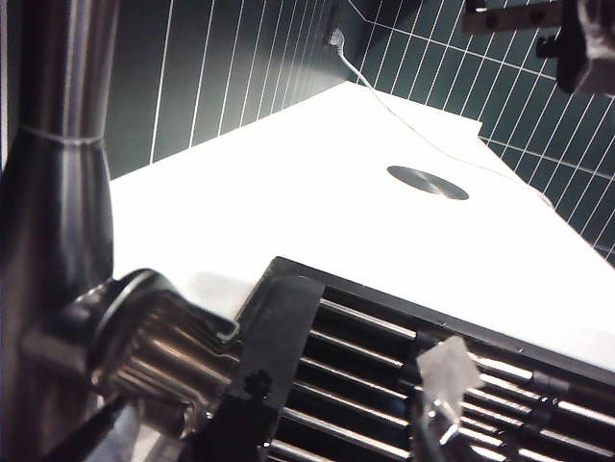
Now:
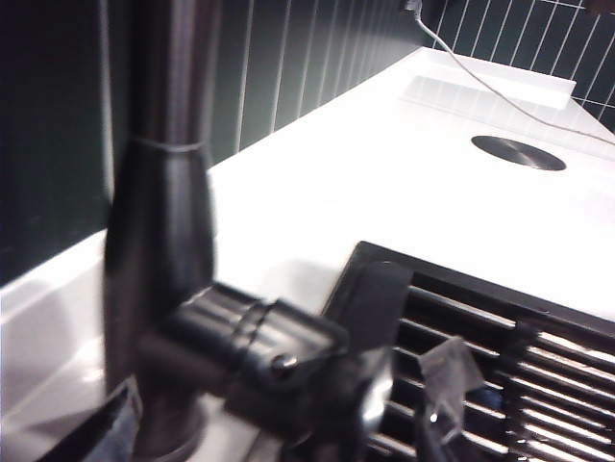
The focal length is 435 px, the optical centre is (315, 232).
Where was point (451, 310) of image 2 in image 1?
[358, 322]
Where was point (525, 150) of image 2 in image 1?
[434, 181]
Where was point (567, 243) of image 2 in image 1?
[465, 263]
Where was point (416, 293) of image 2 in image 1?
[326, 305]
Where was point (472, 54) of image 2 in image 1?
[391, 91]
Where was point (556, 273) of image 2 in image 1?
[455, 289]
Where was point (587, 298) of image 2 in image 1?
[480, 312]
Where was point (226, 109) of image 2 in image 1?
[140, 119]
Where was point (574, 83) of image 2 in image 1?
[480, 123]
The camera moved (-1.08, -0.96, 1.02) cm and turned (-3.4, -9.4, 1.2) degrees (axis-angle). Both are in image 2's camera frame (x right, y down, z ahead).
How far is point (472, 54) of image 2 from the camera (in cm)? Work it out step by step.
Same point in image 1: (391, 91)
Lens distortion: small
With the camera's turn undone = (391, 91) rotated by (3.4, 9.4, -1.2) degrees = (467, 52)
Parallax in x = 467 - 472 = -5 px, too small to triangulate
Depth: about 167.6 cm
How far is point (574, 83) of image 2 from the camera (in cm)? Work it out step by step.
Same point in image 1: (480, 123)
Lens distortion: small
With the camera's turn undone = (480, 123) rotated by (3.4, 9.4, -1.2) degrees = (569, 80)
Parallax in x = 569 - 574 = -5 px, too small to triangulate
Depth: about 157.9 cm
